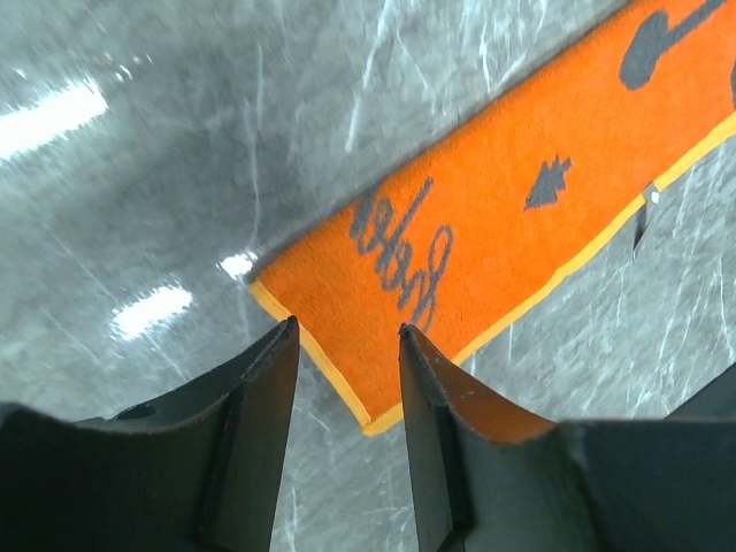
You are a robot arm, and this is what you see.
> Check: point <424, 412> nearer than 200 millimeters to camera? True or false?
True.
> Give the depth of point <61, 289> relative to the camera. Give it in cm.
18.1 centimeters.
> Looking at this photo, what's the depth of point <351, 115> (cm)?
20.5 centimeters.
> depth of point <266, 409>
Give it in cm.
10.4 centimeters.
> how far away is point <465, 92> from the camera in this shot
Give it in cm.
22.5 centimeters.
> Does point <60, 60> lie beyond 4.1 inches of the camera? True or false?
True.
